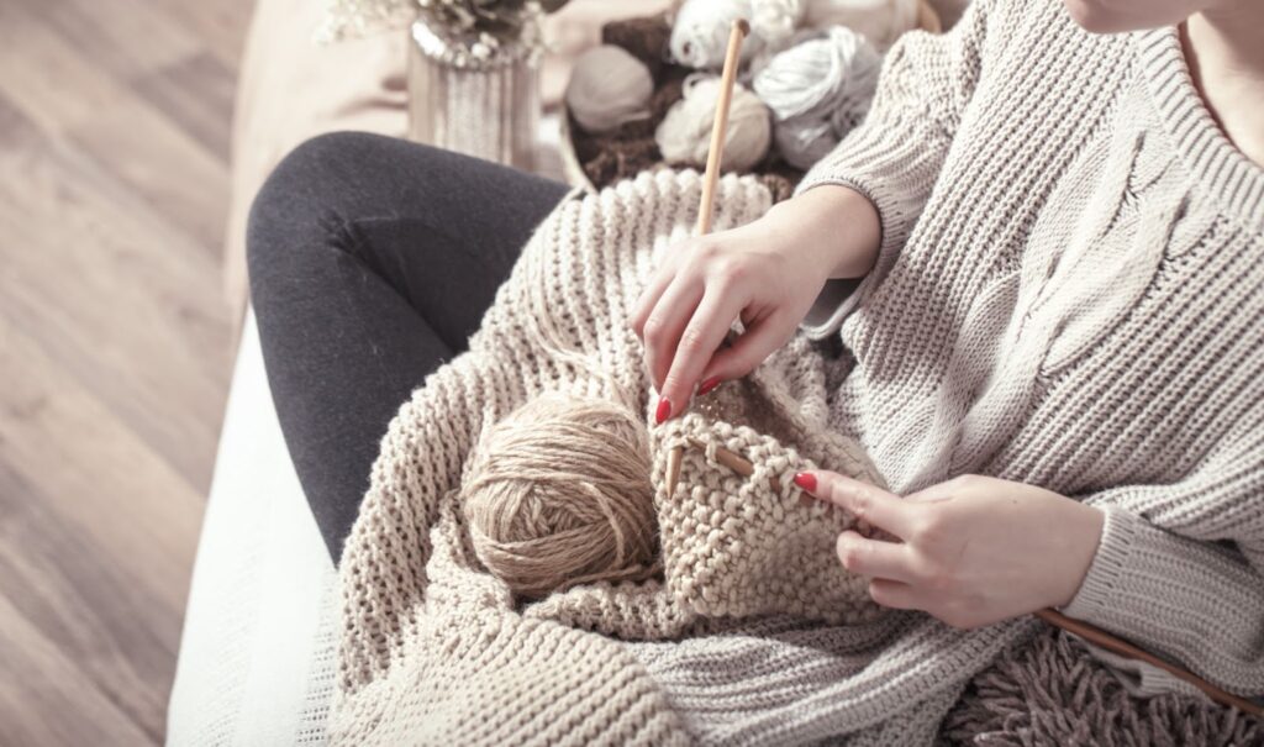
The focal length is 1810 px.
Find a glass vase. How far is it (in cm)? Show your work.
Position in the image: (474, 96)
Edge pixels: (409, 51), (536, 138)
Span in pixels = √((536 − 409)² + (138 − 51)²) = 154 px
Real span ≈ 13.1 cm
Depth = focal length × real span ÷ span in pixels = 1810 × 13.1 ÷ 154 = 154.0 cm
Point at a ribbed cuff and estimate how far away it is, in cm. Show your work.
Position in the image: (1105, 567)
Edge pixels: (1084, 620), (1126, 513)
Span in pixels = √((1126 − 1084)² + (620 − 513)²) = 115 px
Real span ≈ 6.3 cm
Depth = focal length × real span ÷ span in pixels = 1810 × 6.3 ÷ 115 = 99.2 cm
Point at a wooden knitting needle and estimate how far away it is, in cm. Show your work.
Position in the image: (712, 177)
Edge pixels: (670, 495), (735, 21)
Span in pixels = √((735 − 670)² + (495 − 21)²) = 478 px
Real span ≈ 29.3 cm
Depth = focal length × real span ÷ span in pixels = 1810 × 29.3 ÷ 478 = 110.9 cm
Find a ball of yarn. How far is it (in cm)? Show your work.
Position in the image: (562, 495)
Edge pixels: (511, 587), (615, 405)
Span in pixels = √((615 − 511)² + (587 − 405)²) = 210 px
Real span ≈ 12.4 cm
Depth = focal length × real span ÷ span in pixels = 1810 × 12.4 ÷ 210 = 106.9 cm
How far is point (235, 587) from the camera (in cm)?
125.3
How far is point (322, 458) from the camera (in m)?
1.164
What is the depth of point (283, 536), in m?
1.259
